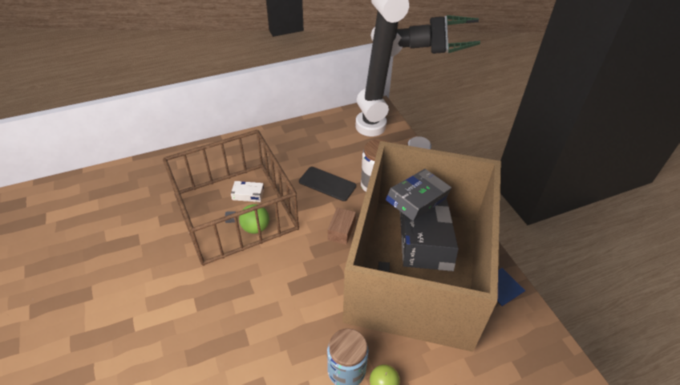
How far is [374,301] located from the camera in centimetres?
105.3

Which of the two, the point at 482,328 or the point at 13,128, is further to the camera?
the point at 13,128

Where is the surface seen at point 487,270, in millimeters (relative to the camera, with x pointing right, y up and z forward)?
(307, -162, 1030)

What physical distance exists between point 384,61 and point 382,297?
2.347 feet

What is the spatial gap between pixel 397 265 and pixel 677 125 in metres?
1.564

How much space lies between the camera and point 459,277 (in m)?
1.239

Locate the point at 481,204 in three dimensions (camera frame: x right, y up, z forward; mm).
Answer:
(373, -33, 1307)

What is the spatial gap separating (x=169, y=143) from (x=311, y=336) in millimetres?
790

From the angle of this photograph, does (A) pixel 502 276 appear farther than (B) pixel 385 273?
Yes

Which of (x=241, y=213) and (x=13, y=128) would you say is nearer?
(x=241, y=213)

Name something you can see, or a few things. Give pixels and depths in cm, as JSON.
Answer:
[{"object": "phone", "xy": [327, 184], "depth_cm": 144.6}, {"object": "jar", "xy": [347, 357], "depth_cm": 97.4}, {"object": "box", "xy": [418, 194], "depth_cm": 114.5}]

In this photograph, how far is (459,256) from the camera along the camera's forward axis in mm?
1284

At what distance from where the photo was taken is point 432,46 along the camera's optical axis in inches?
59.17

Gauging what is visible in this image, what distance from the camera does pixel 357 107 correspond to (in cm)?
170.5

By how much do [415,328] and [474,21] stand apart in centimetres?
95.8

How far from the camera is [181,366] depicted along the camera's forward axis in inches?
42.48

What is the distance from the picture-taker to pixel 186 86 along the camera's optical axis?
1.432 meters

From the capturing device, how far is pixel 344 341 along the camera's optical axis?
99.7 cm
